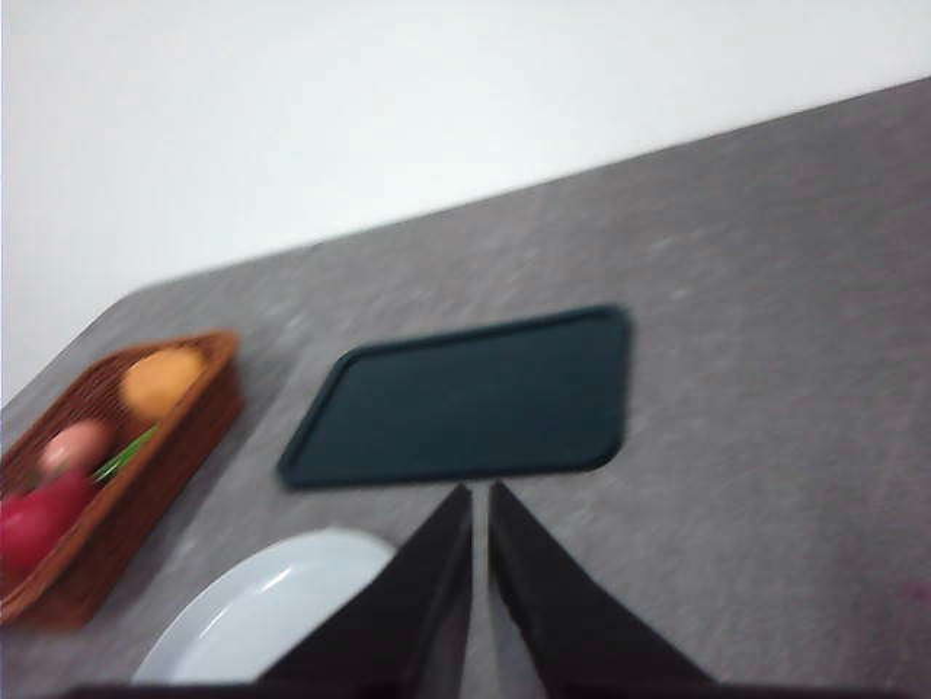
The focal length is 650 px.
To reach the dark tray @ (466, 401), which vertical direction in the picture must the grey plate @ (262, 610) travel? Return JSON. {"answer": "up"}
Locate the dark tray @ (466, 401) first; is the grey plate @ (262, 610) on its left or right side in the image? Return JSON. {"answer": "left"}
